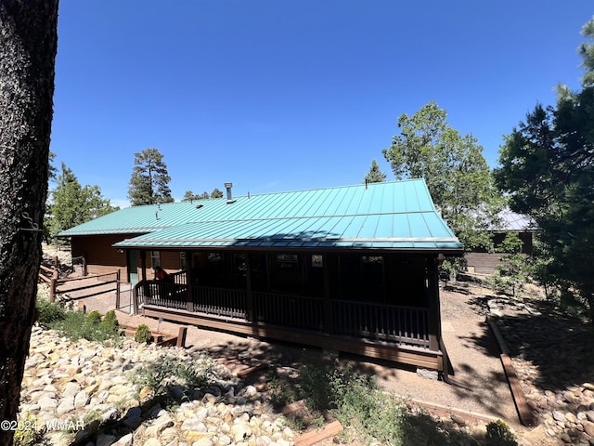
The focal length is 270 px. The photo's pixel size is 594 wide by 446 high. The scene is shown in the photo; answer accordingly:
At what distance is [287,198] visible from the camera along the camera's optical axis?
1234cm

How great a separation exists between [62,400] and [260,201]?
32.2ft

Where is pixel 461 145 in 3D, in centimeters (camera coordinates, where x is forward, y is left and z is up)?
(1752, -1052, 495)

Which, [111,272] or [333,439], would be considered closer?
[333,439]

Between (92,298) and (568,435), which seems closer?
(568,435)

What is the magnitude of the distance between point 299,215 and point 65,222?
81.4ft

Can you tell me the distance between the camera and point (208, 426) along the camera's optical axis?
11.5 feet

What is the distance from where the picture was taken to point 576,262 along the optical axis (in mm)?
6949

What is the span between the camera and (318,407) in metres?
4.35

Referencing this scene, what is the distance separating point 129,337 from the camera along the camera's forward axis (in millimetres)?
7594

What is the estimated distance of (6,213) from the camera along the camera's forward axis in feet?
7.64

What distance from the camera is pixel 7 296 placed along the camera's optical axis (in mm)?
2320

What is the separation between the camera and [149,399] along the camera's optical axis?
4055 millimetres

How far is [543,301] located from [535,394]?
368 inches

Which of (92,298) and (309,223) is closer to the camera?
(309,223)

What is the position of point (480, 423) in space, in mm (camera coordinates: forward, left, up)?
(4586, -3066, -3345)

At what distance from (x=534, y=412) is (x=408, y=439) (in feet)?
11.1

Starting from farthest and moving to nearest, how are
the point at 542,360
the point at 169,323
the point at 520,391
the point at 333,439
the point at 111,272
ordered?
the point at 111,272, the point at 169,323, the point at 542,360, the point at 520,391, the point at 333,439

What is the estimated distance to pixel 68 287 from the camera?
14.9 meters

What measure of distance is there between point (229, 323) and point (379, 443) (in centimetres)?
614

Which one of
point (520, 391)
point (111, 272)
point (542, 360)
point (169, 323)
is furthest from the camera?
point (111, 272)

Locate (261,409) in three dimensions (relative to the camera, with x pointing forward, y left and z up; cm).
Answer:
(431, 56, -293)

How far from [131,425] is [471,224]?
52.1ft
